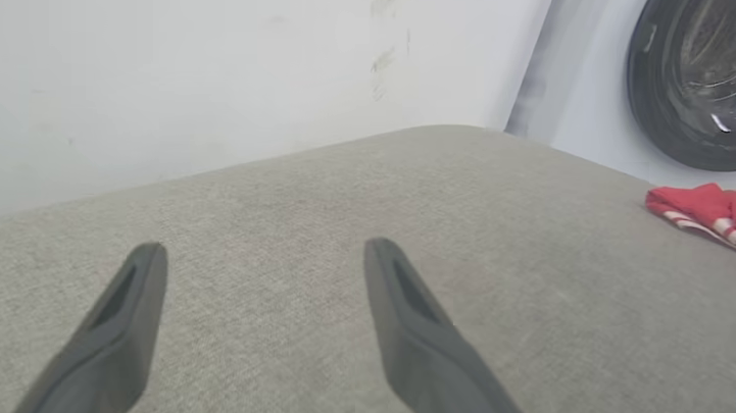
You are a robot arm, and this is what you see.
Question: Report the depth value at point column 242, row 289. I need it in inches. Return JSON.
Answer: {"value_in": 8.1}

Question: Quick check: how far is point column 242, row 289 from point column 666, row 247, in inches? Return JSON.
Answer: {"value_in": 10.7}

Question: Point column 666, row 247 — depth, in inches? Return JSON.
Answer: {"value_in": 13.4}

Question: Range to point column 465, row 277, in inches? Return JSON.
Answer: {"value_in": 9.8}

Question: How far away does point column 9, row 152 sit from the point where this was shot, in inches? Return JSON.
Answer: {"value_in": 14.7}

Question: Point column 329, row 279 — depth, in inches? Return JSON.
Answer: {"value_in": 8.8}

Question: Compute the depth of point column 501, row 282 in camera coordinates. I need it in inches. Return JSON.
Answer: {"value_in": 9.9}

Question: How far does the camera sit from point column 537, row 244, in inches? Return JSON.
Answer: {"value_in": 11.8}

